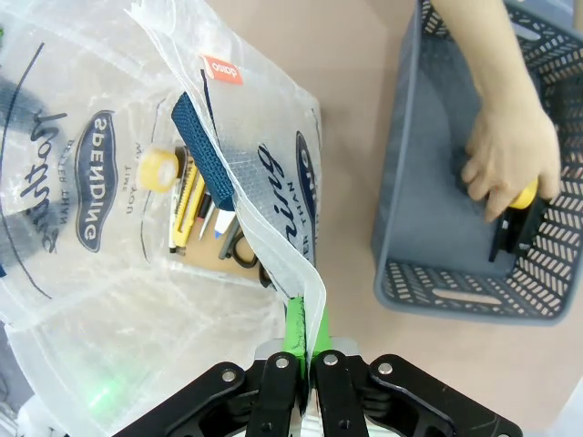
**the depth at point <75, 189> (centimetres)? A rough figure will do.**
24 centimetres

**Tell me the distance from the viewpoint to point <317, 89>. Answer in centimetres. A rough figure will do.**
37 centimetres

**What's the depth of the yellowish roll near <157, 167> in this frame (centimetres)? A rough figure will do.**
34 centimetres

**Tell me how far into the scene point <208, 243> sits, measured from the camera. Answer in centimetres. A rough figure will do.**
39 centimetres

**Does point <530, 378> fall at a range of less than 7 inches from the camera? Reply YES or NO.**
NO

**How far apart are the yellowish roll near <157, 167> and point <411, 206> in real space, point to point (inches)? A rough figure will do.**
11 inches

